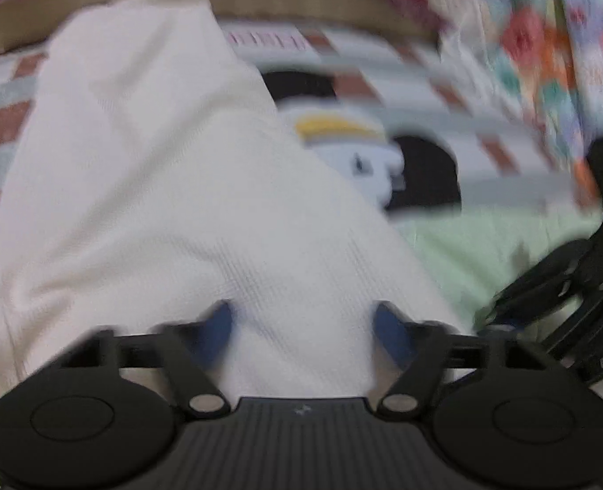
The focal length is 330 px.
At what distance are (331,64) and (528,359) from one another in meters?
0.420

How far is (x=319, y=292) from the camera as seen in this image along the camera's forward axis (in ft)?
0.540

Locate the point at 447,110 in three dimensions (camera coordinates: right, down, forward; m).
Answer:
(0.209, -0.191, 0.410)

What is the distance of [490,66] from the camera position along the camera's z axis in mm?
560

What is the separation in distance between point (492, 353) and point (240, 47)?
16.79 inches

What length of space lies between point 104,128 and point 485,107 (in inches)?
22.04

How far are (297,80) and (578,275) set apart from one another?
335 millimetres

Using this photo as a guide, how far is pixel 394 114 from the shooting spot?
358mm

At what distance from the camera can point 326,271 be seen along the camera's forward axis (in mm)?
171

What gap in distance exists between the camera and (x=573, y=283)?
5.74 inches

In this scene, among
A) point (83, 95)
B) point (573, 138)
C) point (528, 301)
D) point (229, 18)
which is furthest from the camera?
point (573, 138)

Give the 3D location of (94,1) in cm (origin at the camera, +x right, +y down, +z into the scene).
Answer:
(-30.5, -35.1, 30.7)

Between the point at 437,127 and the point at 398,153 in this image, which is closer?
the point at 398,153

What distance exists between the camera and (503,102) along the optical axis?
0.519m

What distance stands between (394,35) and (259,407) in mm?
697

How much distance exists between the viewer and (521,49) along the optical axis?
0.533 metres

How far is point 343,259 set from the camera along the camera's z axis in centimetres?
17.6

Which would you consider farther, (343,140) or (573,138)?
(573,138)

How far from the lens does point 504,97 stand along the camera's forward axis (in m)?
0.529

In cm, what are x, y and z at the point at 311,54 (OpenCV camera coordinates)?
(1.4, -25.8, 39.4)

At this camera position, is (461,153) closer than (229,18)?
Yes

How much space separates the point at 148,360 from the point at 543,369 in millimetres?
103

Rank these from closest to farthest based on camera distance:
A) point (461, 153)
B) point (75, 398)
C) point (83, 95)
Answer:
point (75, 398) < point (83, 95) < point (461, 153)
